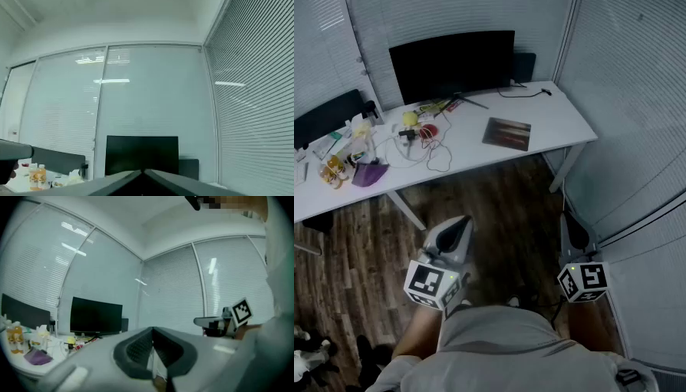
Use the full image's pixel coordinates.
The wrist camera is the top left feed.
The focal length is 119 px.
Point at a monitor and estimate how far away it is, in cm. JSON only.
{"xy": [142, 155], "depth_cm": 92.3}
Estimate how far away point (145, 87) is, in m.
1.22
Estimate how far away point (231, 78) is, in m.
0.86
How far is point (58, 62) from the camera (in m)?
1.36
